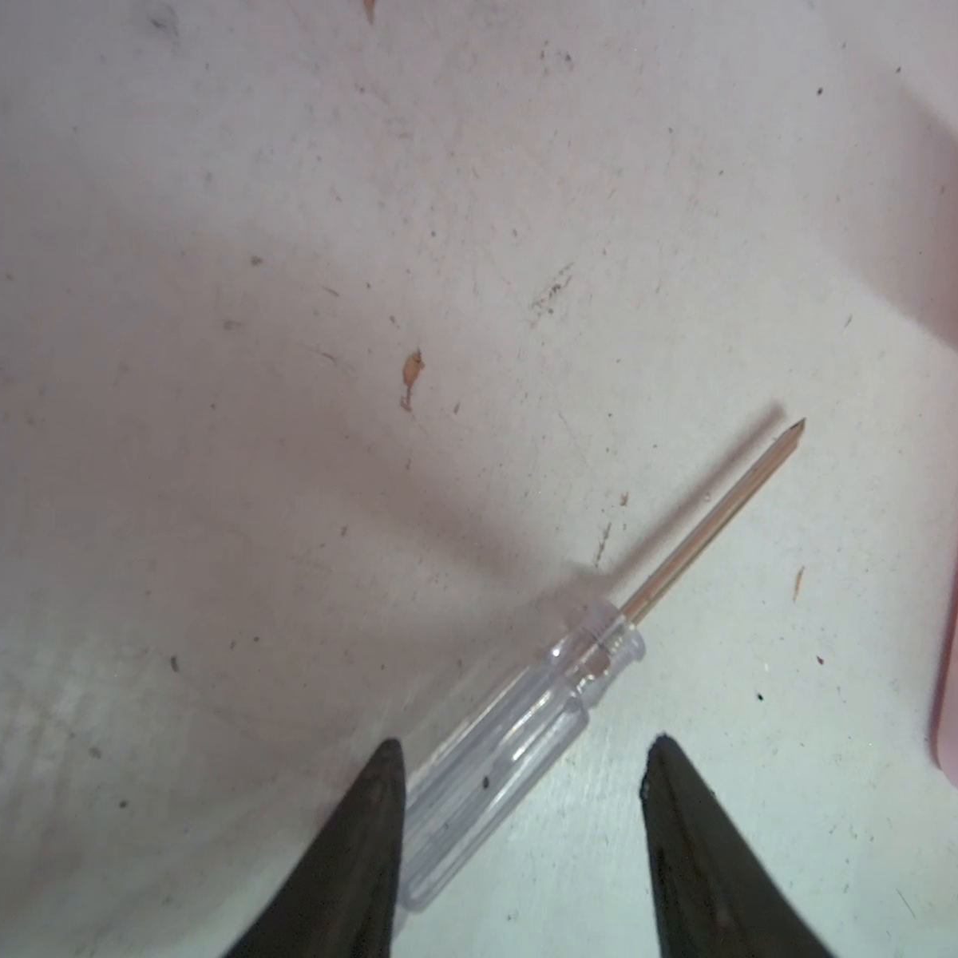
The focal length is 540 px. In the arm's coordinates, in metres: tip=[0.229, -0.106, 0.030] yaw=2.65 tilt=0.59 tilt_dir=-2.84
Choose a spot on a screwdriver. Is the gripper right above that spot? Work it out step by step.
Screwdriver: pixel (486, 766)
Where the gripper would land: (470, 718)
Gap right in the image ~ 0.003 m
Gap up in the image ~ -0.011 m
Image right, in the arm's axes = (cos(yaw), sin(yaw)) = (cos(2.65), sin(2.65)) = (-0.882, 0.472)
Image up, in the arm's axes = (-sin(yaw), cos(yaw)) = (-0.472, -0.882)
Move = gap right * image right + gap up * image up = 0.003 * (-0.882, 0.472) + (-0.011) * (-0.472, -0.882) = (0.003, 0.011) m
New position = tip + move = (0.229, -0.106) + (0.003, 0.011) = (0.232, -0.095) m
Length of the move = sqrt(0.003**2 + 0.011**2) = 0.011 m
Lined up (within 0.02 m)? 0.011 < 0.02, so yes
